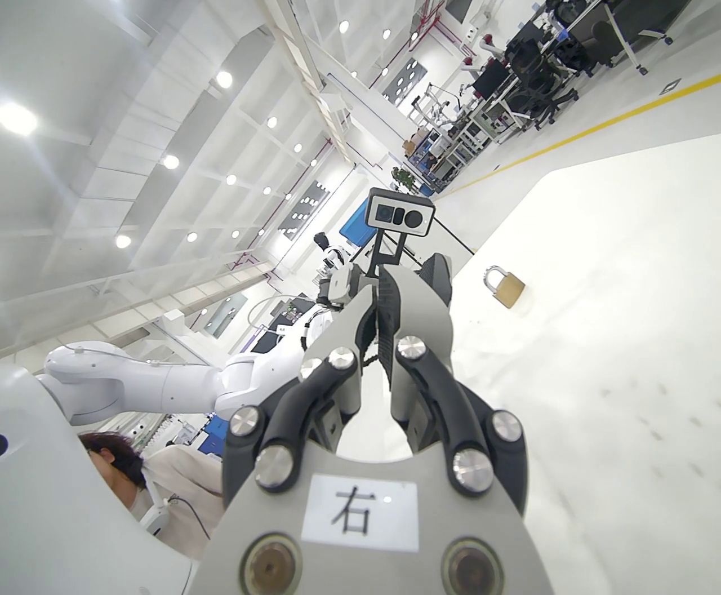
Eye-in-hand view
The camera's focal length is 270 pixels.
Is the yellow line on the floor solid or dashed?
Solid
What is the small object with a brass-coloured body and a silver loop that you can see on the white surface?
It is a padlock.
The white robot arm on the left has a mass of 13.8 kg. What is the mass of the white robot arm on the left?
13.8 kg
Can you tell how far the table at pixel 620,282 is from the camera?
0.3m
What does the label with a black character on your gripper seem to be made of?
It seems to be made of white paper.
